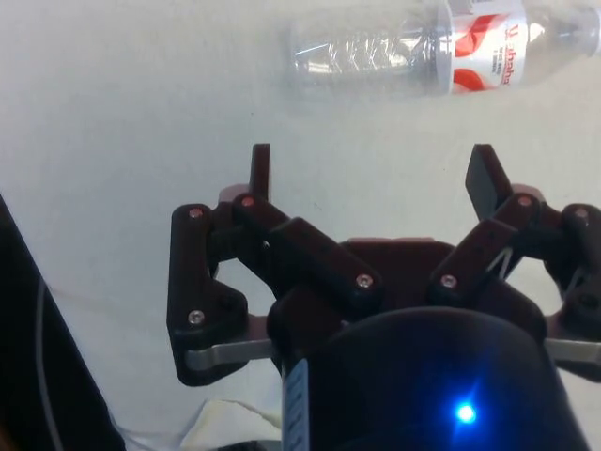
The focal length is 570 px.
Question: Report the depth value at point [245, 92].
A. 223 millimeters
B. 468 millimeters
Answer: B. 468 millimeters

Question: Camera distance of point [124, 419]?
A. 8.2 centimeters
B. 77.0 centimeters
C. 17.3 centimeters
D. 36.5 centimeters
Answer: B. 77.0 centimeters

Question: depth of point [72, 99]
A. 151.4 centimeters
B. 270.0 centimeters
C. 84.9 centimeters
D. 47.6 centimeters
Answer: D. 47.6 centimeters

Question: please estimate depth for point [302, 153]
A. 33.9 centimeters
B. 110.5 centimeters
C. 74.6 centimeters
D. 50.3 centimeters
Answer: D. 50.3 centimeters

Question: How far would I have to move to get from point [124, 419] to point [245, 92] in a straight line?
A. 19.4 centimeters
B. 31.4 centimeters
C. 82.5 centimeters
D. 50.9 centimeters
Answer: D. 50.9 centimeters

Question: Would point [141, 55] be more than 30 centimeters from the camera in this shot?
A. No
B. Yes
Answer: B. Yes

